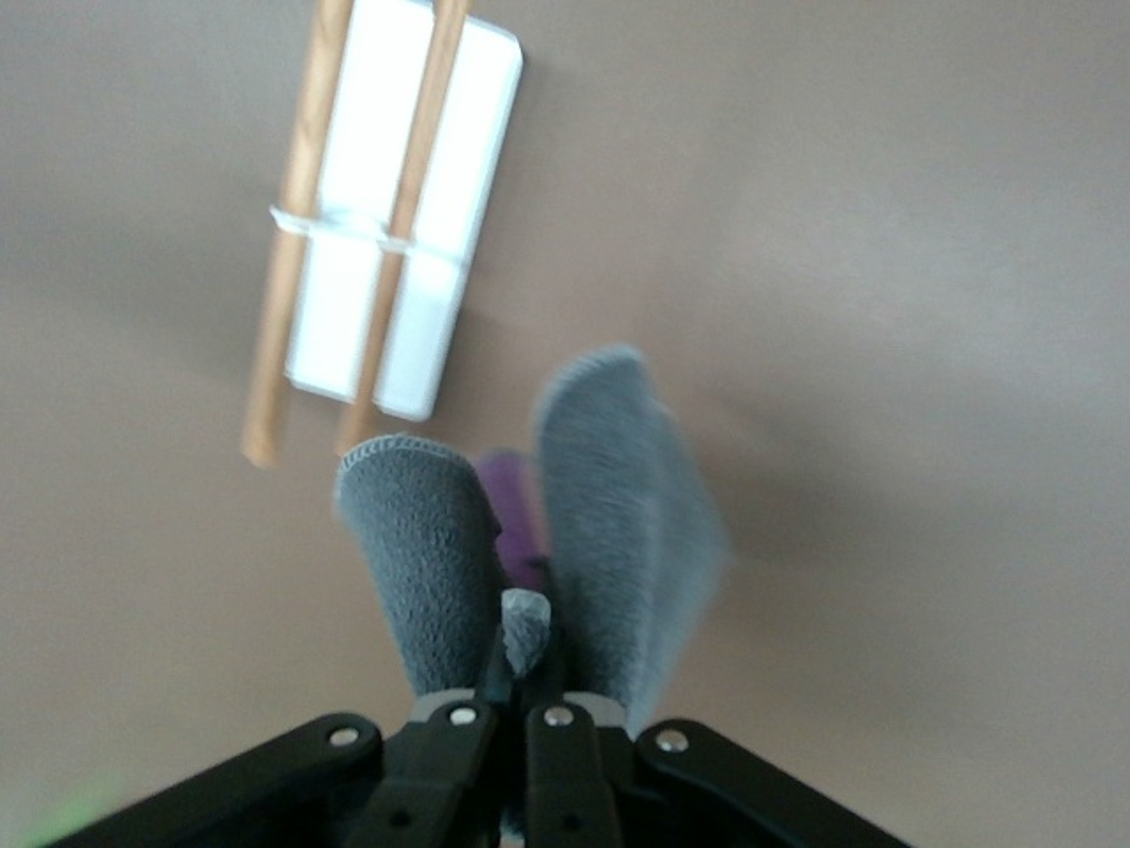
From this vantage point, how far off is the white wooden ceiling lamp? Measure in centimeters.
40.2
